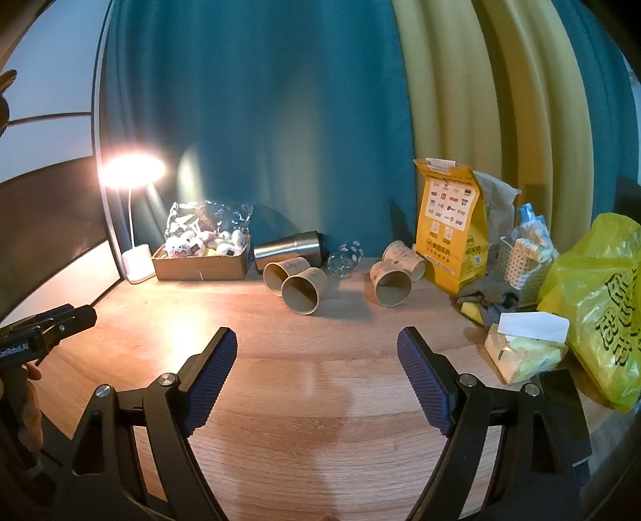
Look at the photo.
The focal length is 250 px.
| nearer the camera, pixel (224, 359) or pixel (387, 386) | pixel (224, 359) |
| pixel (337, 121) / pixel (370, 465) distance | 62.2 cm |
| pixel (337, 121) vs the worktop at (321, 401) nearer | the worktop at (321, 401) |
